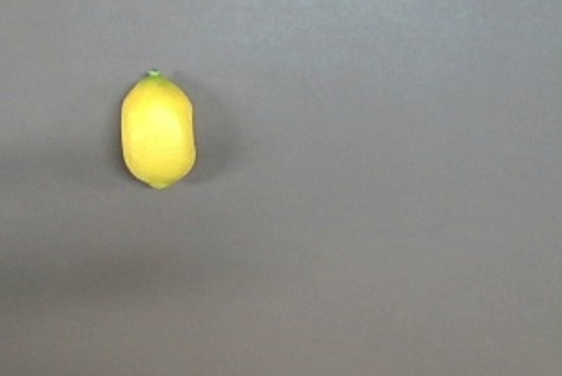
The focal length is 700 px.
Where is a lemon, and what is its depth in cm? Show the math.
Pixel: (158, 142)
Endpoints: (158, 71), (158, 188)
Span in the image = 188 - 71 = 117 px
Real span: about 9.1 cm
Distance = focal length * real span / span in the image = 700 * 9.1 / 117 = 54.4 cm
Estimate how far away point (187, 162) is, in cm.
55.0
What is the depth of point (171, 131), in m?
0.533
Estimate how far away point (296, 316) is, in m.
0.627
